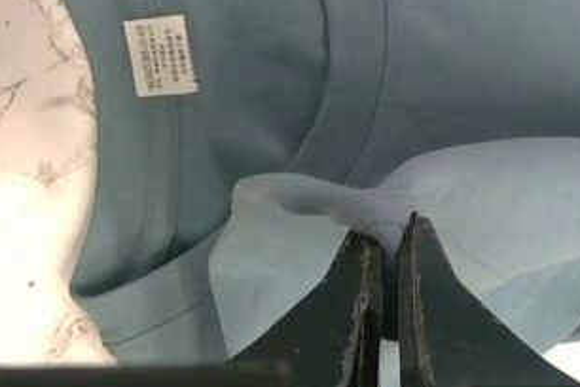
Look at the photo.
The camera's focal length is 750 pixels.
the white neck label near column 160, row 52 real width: 1.9 centimeters
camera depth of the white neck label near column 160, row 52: 25.2 centimeters
